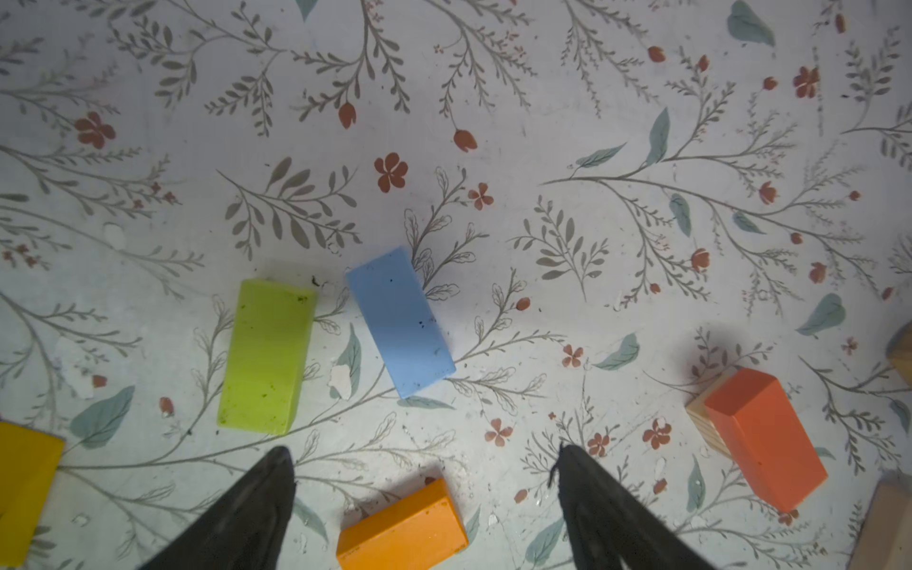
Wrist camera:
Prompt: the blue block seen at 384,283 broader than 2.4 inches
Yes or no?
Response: No

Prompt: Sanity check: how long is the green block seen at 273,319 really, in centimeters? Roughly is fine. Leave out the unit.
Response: 6

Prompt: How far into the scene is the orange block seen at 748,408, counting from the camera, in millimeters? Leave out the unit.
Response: 151

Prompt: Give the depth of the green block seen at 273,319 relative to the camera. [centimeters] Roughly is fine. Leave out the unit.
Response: 14

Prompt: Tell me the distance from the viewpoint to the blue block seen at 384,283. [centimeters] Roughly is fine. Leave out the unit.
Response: 14

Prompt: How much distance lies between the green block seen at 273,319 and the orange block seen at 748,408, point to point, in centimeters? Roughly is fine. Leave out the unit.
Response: 22

